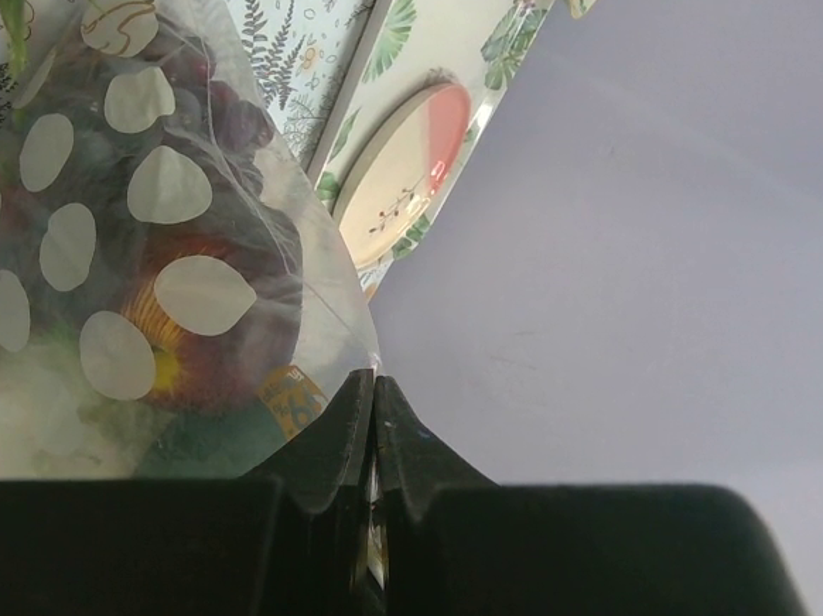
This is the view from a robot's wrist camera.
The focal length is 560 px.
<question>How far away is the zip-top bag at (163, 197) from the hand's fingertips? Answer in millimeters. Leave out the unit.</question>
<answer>89</answer>
